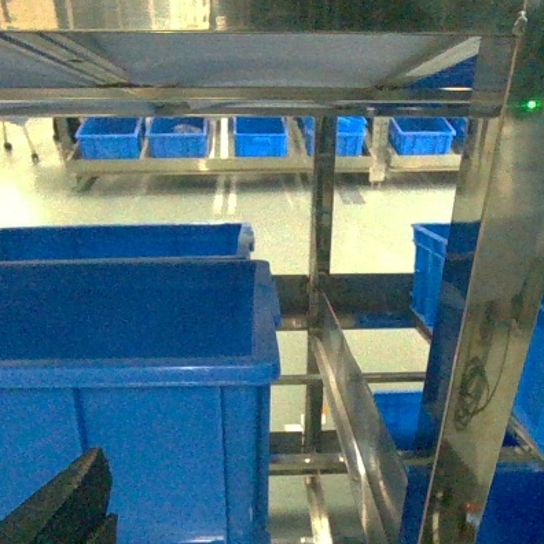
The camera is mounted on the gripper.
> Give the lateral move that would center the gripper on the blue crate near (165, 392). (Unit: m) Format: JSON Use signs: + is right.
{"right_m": -0.094}
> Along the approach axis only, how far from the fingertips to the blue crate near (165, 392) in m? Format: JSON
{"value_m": 0.232}
